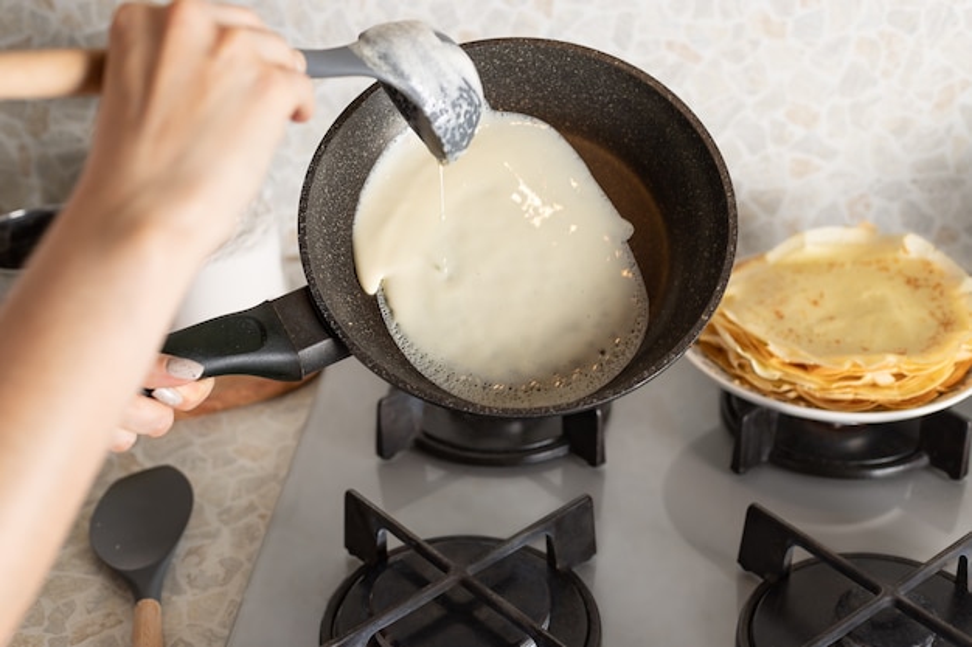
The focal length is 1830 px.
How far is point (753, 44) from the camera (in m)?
1.268
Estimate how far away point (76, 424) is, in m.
0.750
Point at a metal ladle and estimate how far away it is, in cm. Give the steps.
Pixel: (415, 79)
Edges: (302, 50), (479, 120)
Apparent span = √((479 - 302)² + (120 - 50)²) = 190 px
Real span ≈ 9.9 cm
Distance = focal length × real span / apparent span = 1830 × 9.9 / 190 = 95.4 cm
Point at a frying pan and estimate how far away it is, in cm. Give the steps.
Pixel: (610, 146)
Edges: (168, 342), (718, 151)
Apparent span = √((718 - 168)² + (342 - 151)²) = 582 px
Real span ≈ 35.0 cm
Distance = focal length × real span / apparent span = 1830 × 35.0 / 582 = 110.1 cm
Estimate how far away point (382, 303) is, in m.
1.086
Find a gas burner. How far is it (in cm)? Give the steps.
Pixel: (488, 435)
Edges: (379, 425), (603, 441)
Apparent span = √((603 - 379)² + (441 - 425)²) = 225 px
Real span ≈ 14.9 cm
Distance = focal length × real span / apparent span = 1830 × 14.9 / 225 = 121.2 cm
